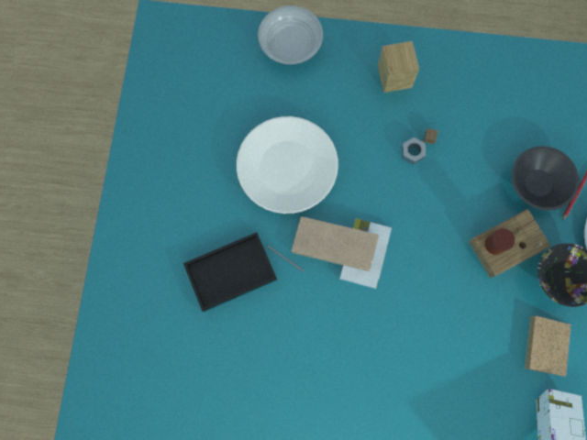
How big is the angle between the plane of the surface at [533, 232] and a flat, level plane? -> 0 deg
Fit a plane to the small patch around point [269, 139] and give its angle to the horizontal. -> 27 deg
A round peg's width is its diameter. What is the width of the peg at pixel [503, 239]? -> 3.6 centimetres
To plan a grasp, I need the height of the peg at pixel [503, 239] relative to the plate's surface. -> 4.4 centimetres
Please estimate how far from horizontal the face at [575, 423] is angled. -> 26 deg
